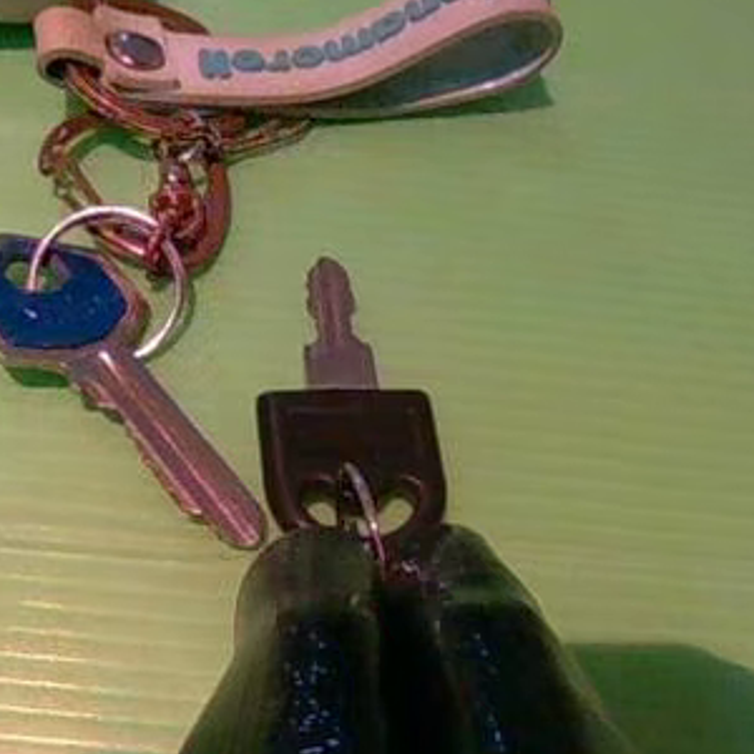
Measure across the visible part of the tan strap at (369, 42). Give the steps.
Physical size ≈ 6.2 cm
Endpoints: (101, 79), (559, 17)
Apparent size = √((559 - 101)² + (79 - 17)²) = 462 px
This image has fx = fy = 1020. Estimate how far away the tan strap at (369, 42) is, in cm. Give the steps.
Depth = focal length · physical size / apparent size = 1020 · 6.2 / 462 = 13.7 cm
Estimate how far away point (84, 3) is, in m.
0.139
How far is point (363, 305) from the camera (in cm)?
13.0
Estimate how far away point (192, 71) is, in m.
0.139
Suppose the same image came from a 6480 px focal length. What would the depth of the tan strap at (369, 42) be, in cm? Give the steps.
Depth = focal length · physical size / apparent size = 6480 · 6.2 / 462 = 87.0 cm
